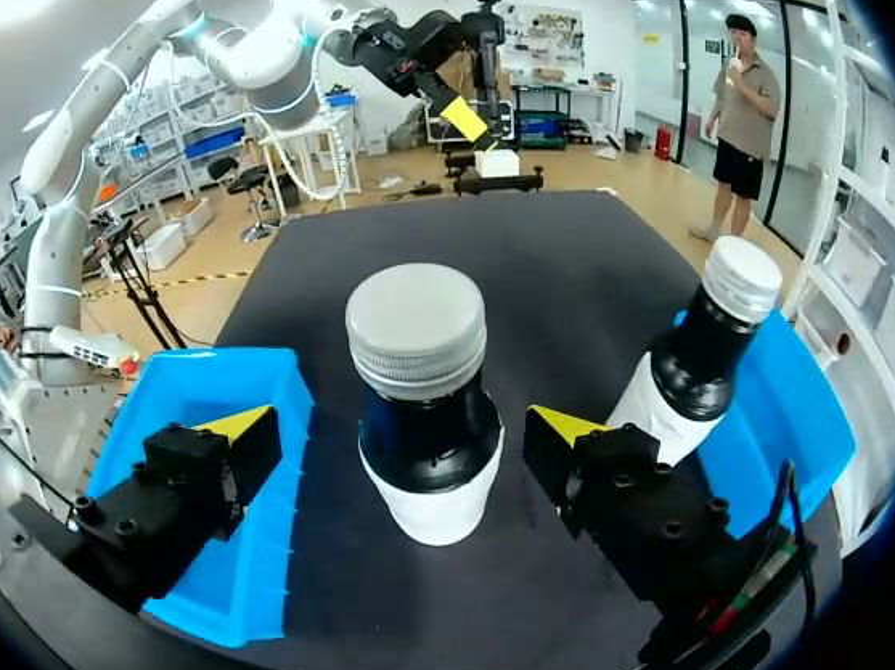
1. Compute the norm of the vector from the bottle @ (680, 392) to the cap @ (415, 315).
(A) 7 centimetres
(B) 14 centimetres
B
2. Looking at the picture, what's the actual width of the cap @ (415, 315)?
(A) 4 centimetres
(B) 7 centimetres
A
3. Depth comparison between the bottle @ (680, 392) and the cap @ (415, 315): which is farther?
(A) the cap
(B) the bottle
B
